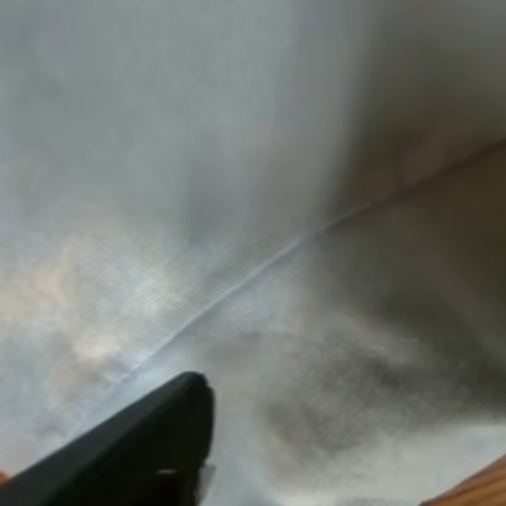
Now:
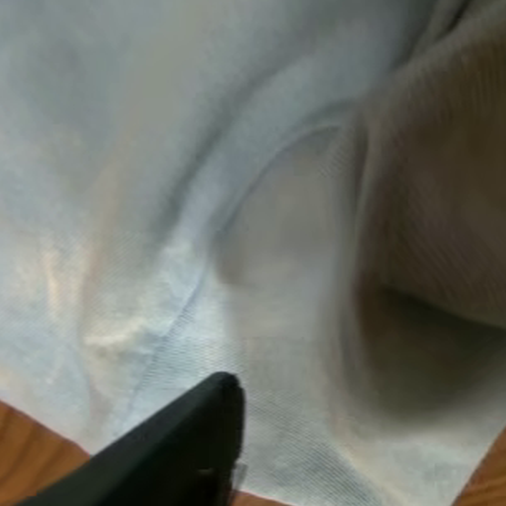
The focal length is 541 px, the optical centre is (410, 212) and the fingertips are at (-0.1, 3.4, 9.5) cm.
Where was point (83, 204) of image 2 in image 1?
[37, 227]
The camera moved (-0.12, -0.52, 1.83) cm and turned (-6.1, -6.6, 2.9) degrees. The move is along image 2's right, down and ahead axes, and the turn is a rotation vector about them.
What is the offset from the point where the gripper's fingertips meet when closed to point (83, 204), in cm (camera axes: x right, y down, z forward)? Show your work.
In image 1: (37, 227)
Lens distortion: small
Without the rotation = (37, 227) rotated by (6.1, 6.6, -2.9) degrees = (122, 186)
Parallax in x = 122 - 83 = 39 px
Pixels from centre = 122 - 410 = -288 px
Depth = (focal length · move right - pixels from centre · move ahead) / parallax = (541 · (-0.12) - (-288) · 1.83) / 39 = (-64.92 - (-527.04)) / 39 = 462.12 / 39 = 11.8 cm
Right of the camera = (x - centre x) · depth / focal length = (83 - 410) · 11.8 / 541 = -7.1 cm
Down from the camera = (y - centre y) · depth / focal length = (204 - 212) · 11.8 / 541 = -0.2 cm
Offset = (right, down, depth) - fingertips = (-7.1, -0.2, 11.8) - (-0.1, 3.4, 9.5) = (-7.0, -3.6, 2.3) cm
Between the fingers? no
